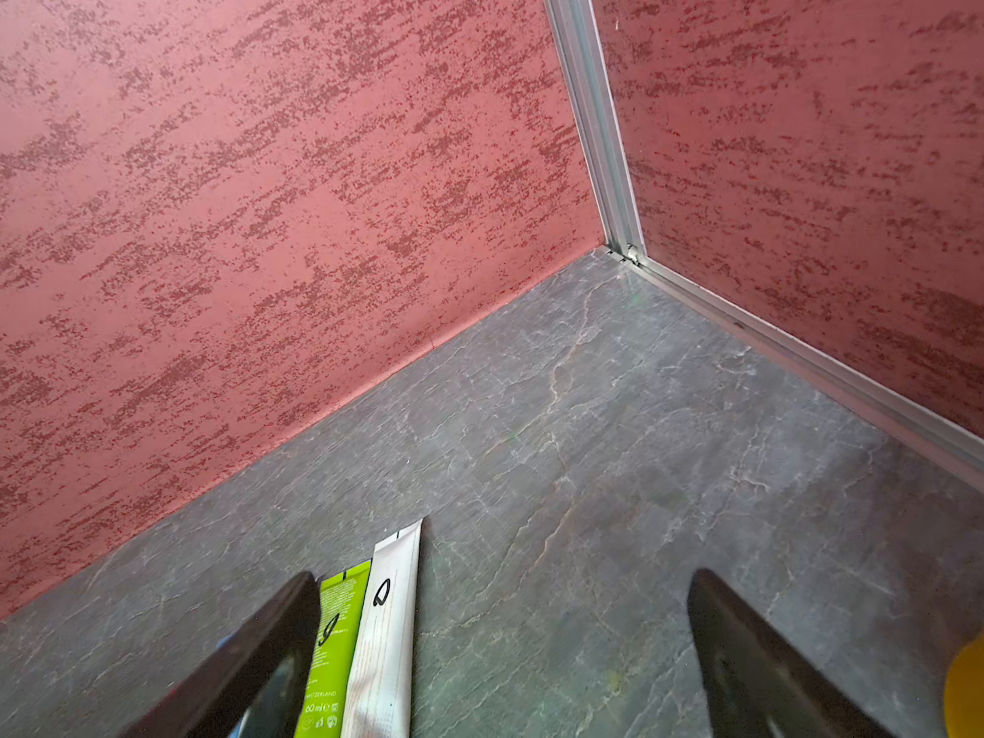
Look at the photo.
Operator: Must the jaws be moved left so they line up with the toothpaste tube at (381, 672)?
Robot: yes
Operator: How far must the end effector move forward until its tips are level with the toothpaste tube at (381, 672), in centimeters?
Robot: 8.0 centimeters
